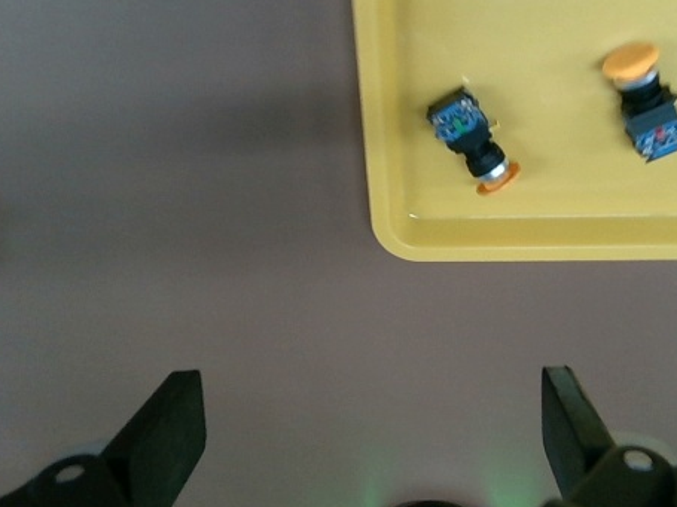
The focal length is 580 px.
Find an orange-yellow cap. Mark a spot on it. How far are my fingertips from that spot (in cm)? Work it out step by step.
Where the fingertips would meet: pixel (373, 378), depth ≈ 16.4 cm
Orange-yellow cap: pixel (631, 61), depth ≈ 38.6 cm
Forward = object depth - fingertip depth = 38.6 - 16.4 = 22.2 cm
Right of the fingertips ≈ 15.9 cm
Down from the fingertips ≈ -13.2 cm
Straight-line distance = sqrt(forward^2 + right^2 + down^2) = sqrt(22.2^2 + 15.9^2 + (-13.2)^2) = 30.3 cm
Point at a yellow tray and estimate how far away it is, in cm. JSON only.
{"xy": [505, 2], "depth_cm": 40.0}
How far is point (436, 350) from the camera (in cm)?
54.2
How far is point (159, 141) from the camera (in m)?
0.460
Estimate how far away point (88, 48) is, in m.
0.428
